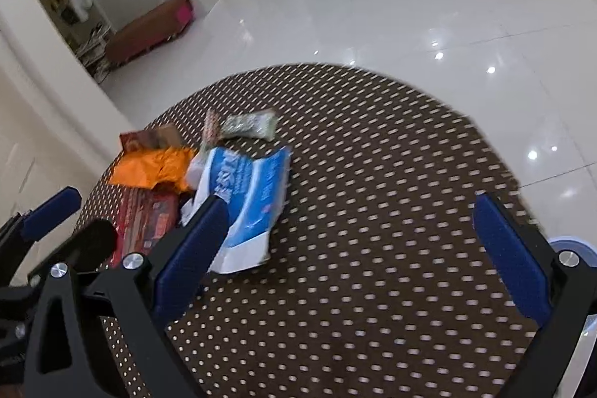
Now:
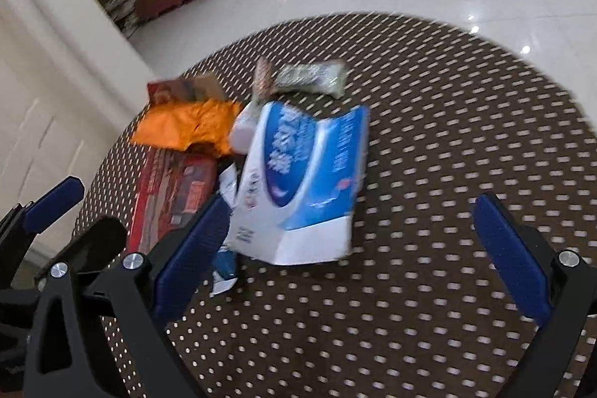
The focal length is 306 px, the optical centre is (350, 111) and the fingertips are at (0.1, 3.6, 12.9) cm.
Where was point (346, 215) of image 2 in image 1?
[265, 232]
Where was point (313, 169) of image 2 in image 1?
[249, 199]
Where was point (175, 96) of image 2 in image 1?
[143, 144]
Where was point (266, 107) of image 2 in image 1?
[211, 152]
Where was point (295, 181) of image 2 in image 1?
[235, 210]
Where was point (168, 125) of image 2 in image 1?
[138, 169]
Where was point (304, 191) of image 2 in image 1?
[242, 217]
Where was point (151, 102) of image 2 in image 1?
[123, 151]
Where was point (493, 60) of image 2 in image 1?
[407, 102]
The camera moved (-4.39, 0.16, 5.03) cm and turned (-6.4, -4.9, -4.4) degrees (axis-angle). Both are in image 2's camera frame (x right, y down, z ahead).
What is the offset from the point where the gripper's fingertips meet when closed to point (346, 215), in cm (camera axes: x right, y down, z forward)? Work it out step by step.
Same point in image 1: (265, 232)
Lens distortion: too large to triangulate
Depth ≈ 16.2 cm
Right of the camera ≈ -0.2 cm
Down from the camera ≈ 5.7 cm
Offset = (right, down, depth) - fingertips = (-0.2, 5.7, 16.2) - (0.1, 3.6, 12.9) = (-0.3, 2.1, 3.3) cm
If I closed now, would that point be between the fingertips? no
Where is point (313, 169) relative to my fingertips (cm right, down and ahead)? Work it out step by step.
Same point in image 1: (249, 199)
Lens distortion: too large to triangulate
Depth ≈ 20.4 cm
Right of the camera = (x - centre x) * depth / focal length = (313 - 350) * 20.4 / 306 = -2.5 cm
Down from the camera = (y - centre y) * depth / focal length = (169 - 111) * 20.4 / 306 = 3.9 cm
Offset = (right, down, depth) - fingertips = (-2.5, 3.9, 20.4) - (0.1, 3.6, 12.9) = (-2.6, 0.3, 7.5) cm
If I closed now, would that point be between the fingertips? no
